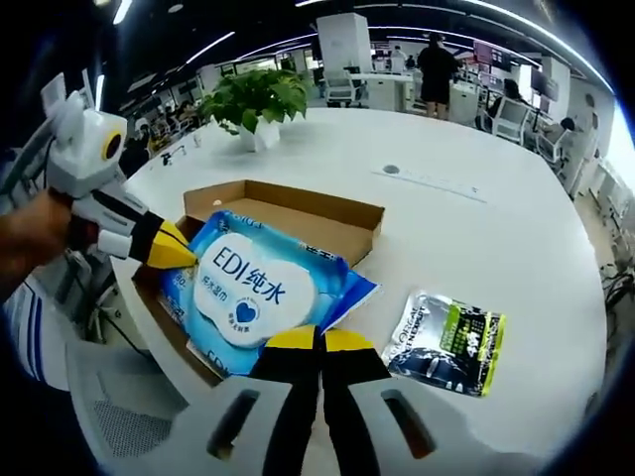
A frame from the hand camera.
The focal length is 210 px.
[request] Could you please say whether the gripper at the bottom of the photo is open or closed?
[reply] It looks closed.
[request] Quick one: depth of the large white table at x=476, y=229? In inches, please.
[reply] 12.0 in
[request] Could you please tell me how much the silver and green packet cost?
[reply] I can't tell the packet's price from this photo.
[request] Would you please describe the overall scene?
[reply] A white table in a busy, open office holds a shallow cardboard box, a blue and white soft pack, a silver and green packet and a leafy potted plant. A gripper with yellow tips is in the foreground, and another yellow-tipped gripper reaches in from the left toward the blue pack. People, chairs and desks can be seen in the background.
